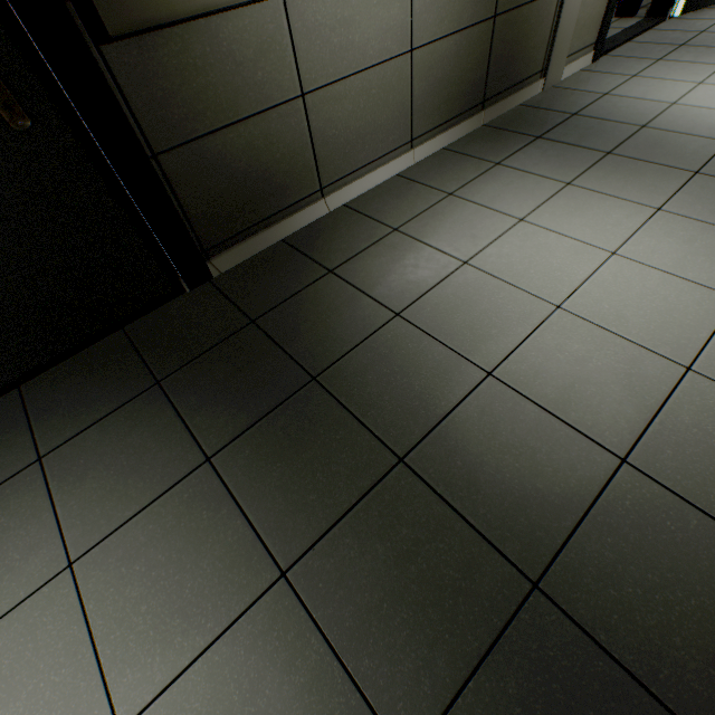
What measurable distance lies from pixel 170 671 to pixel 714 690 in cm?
132

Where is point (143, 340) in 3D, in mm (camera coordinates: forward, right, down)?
(1772, -1061, -86)

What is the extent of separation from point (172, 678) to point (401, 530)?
71 cm

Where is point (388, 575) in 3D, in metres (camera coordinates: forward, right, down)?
(1.03, 0.09, 0.63)

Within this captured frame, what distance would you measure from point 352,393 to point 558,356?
831 mm

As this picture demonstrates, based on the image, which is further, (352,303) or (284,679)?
(352,303)

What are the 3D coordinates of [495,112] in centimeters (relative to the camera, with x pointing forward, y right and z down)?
(291, 112, -200)

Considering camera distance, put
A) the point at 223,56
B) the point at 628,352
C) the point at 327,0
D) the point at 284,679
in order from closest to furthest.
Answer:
the point at 284,679 < the point at 628,352 < the point at 223,56 < the point at 327,0

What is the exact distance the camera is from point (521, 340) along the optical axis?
58.9 inches

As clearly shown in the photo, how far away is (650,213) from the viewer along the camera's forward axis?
192cm

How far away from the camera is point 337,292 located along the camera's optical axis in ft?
5.98

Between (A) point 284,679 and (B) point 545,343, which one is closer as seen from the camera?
(A) point 284,679

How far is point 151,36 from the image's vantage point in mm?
1349

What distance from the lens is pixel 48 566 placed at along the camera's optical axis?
115cm

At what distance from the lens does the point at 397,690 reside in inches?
34.4

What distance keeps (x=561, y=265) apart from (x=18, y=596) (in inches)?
96.7

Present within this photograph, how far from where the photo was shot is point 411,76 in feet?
7.27

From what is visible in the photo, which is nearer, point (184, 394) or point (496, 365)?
point (496, 365)

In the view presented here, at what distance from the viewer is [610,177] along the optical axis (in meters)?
2.19

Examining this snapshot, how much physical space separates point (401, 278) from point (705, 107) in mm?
2833

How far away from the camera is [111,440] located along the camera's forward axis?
143 centimetres

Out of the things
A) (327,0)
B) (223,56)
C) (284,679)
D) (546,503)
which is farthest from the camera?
(327,0)

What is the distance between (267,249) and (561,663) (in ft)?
7.05
